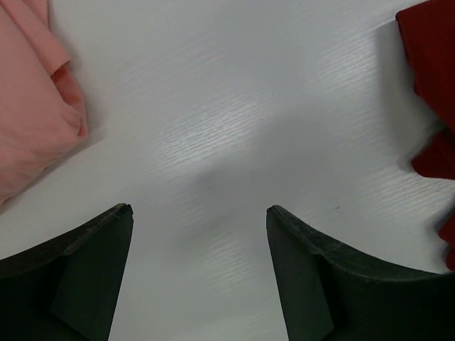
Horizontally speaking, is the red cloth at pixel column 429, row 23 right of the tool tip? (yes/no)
Yes.
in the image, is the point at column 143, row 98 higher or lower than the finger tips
Higher.
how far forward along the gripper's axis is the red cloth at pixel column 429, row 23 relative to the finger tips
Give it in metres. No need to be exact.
0.10
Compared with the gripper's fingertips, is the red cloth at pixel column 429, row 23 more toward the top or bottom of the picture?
Top.
